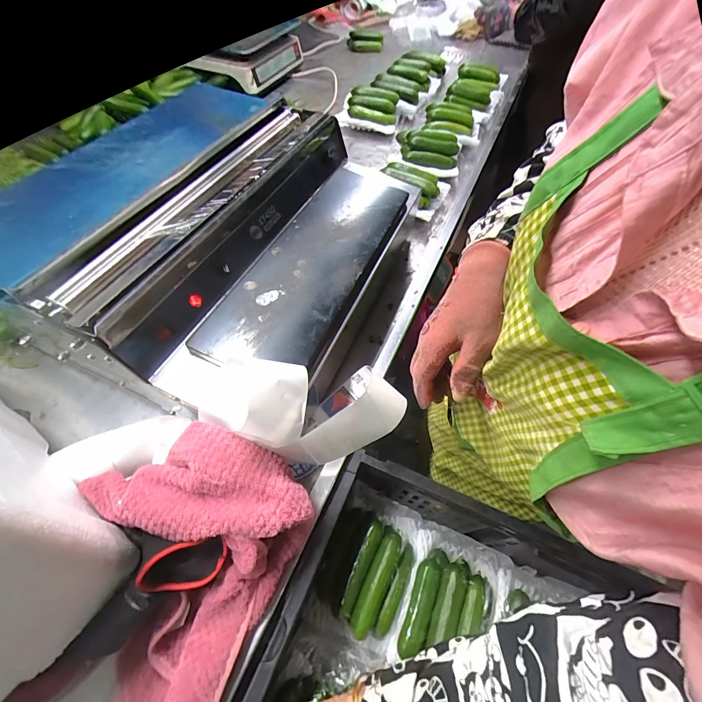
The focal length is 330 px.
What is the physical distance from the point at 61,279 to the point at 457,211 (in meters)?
0.652

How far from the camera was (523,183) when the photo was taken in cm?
34.2

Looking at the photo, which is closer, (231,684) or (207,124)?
(231,684)

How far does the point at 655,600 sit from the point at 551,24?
4.369 ft

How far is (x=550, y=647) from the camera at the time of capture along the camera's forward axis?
0.244 metres

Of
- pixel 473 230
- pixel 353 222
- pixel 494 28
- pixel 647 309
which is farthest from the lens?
pixel 494 28

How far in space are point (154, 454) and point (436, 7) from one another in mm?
1930

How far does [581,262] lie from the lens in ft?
0.667

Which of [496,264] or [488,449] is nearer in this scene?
[496,264]

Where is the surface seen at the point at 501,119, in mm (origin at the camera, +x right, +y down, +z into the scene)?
(424, -651, 928)

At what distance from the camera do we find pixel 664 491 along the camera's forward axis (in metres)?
0.171

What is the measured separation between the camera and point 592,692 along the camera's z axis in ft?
0.658

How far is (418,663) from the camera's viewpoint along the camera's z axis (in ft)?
1.042

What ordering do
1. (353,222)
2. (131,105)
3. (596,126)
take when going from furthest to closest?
(131,105), (353,222), (596,126)

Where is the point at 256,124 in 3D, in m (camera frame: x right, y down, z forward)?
(-0.153, -0.367, 0.533)

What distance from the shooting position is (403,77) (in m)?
0.929

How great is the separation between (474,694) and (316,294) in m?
0.394

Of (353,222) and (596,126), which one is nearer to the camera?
(596,126)

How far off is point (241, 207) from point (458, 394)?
1.115 feet

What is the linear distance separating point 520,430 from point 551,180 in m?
0.199

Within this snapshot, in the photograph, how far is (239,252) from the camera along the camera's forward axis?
0.418 meters

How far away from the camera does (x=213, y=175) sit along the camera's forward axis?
448 mm

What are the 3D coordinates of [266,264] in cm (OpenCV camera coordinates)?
(-10.7, -10.9, 41.5)
